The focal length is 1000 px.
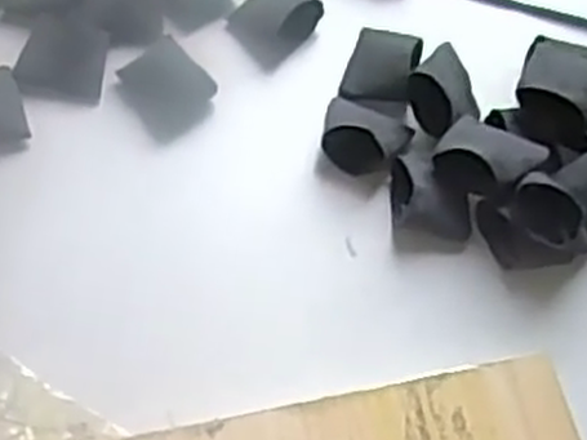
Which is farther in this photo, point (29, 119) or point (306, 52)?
point (306, 52)

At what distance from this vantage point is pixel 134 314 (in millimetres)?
452

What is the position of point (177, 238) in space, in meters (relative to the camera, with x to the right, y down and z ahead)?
(-0.055, 0.009, 0.470)

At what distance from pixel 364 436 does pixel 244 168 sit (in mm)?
149

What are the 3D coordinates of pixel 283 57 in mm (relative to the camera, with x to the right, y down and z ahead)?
(-6, -84, 520)

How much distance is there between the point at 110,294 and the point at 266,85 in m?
0.138

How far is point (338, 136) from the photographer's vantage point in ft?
1.577

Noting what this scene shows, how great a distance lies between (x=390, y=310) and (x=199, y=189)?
108 mm

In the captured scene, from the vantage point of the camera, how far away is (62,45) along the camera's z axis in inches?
19.59

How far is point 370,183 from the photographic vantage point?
1.630 feet

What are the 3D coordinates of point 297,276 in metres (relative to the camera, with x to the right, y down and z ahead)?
(0.002, 0.027, 0.469)

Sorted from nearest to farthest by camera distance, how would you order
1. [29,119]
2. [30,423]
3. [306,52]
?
1. [30,423]
2. [29,119]
3. [306,52]

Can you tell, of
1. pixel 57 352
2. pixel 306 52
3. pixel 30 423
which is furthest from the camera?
pixel 306 52

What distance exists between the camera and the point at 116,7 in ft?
1.674

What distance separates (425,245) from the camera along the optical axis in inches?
18.58

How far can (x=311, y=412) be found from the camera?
0.412 metres

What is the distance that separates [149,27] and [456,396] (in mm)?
239

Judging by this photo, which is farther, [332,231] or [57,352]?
[332,231]

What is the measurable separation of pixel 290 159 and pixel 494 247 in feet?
0.349

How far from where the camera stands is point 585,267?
481mm

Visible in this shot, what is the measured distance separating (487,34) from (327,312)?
0.607 feet

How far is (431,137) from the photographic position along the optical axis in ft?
1.630

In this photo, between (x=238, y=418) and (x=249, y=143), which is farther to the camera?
(x=249, y=143)
